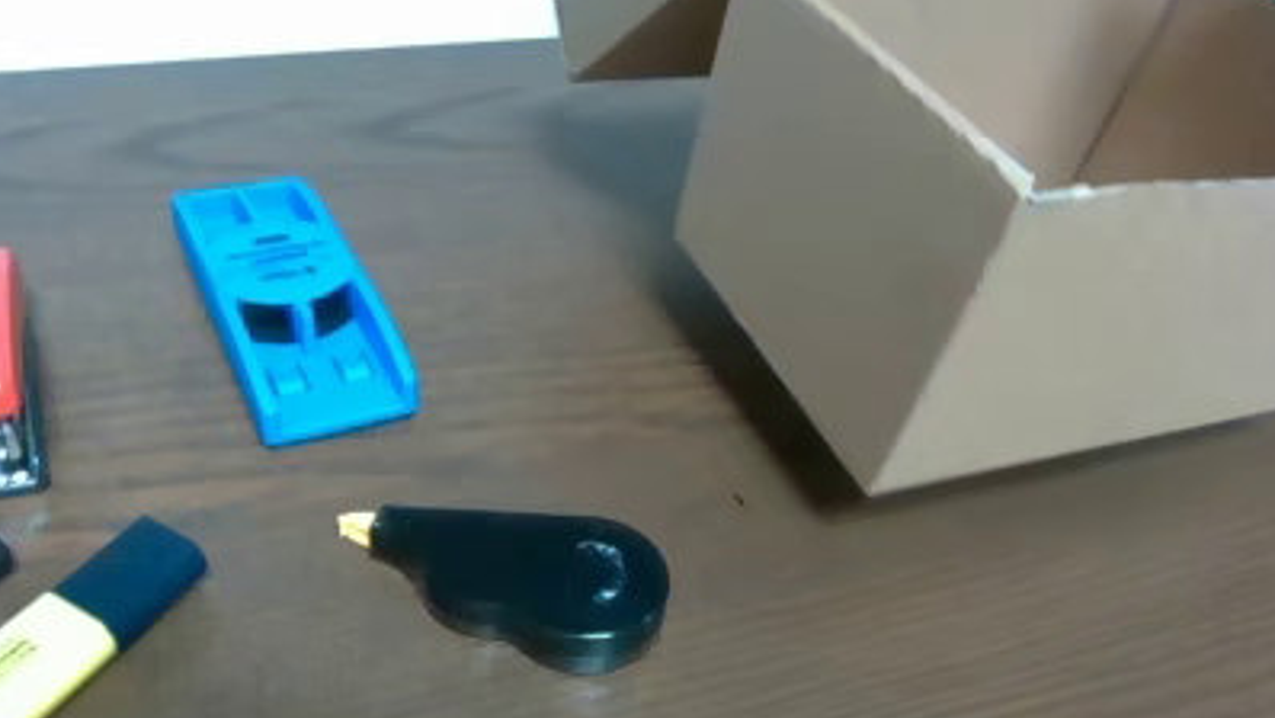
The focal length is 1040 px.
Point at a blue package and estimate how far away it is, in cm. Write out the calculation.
Position in the image: (296, 312)
Endpoints: (219, 336), (366, 274)
Size in pixels = sqrt((366 - 219)^2 + (336 - 274)^2) = 160 px
Actual size ≈ 5.6 cm
Depth = focal length * actual size / size in pixels = 1040 * 5.6 / 160 = 36.4 cm
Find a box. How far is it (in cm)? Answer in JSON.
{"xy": [1036, 248], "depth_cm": 23.2}
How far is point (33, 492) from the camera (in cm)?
31.1
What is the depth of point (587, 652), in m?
0.276
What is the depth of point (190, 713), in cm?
26.3
